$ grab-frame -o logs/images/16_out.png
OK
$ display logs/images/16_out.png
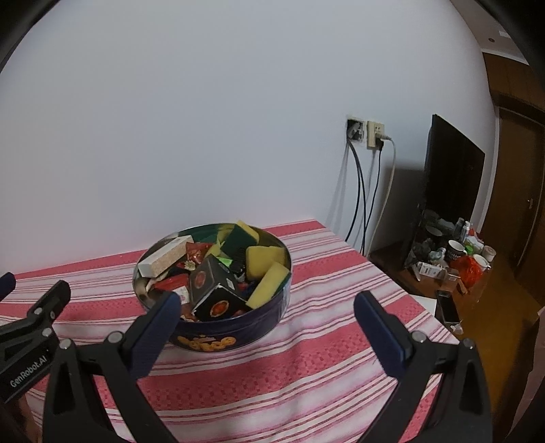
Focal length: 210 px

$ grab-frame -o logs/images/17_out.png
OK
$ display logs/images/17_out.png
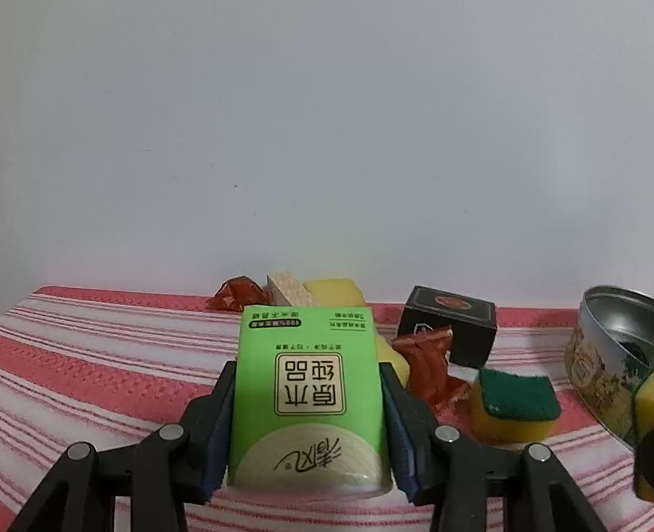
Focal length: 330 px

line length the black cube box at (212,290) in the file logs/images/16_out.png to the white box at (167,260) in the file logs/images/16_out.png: 15.4 cm.
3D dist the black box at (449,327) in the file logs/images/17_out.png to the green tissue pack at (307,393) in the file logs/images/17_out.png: 20.2 cm.
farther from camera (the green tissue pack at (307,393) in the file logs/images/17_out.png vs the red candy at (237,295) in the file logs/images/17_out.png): The red candy.
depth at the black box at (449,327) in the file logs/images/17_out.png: 26.3 cm.
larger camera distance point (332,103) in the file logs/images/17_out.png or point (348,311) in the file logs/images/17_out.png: Point (332,103) in the file logs/images/17_out.png.
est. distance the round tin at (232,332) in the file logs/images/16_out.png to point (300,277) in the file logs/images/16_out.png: 19.6 cm.
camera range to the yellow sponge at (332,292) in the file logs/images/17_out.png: 33.8 cm.
